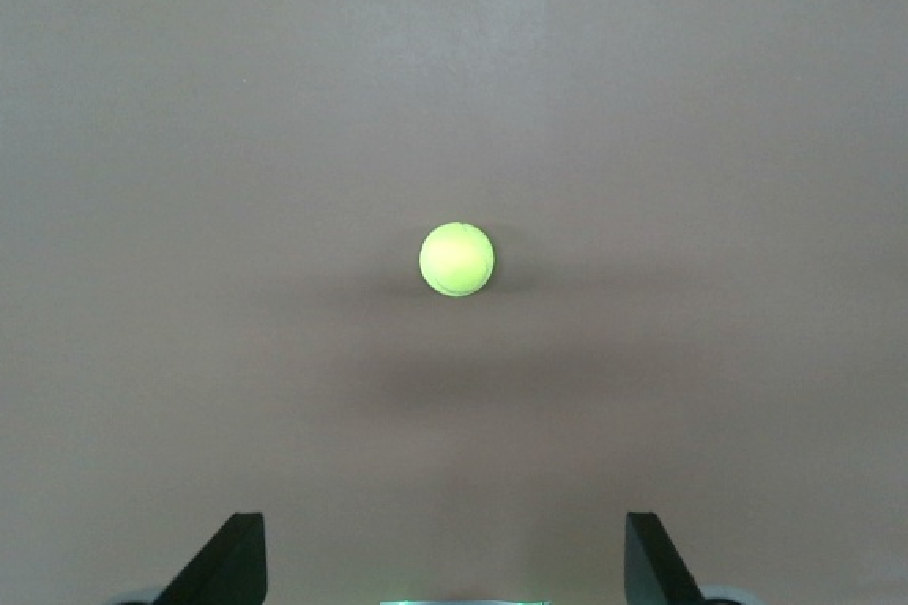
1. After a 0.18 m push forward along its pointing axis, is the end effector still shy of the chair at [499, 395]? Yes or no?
I don't see a chair.
2. At which pixel can you see the tennis ball, and how far away, in m?
[457, 257], 0.524 m
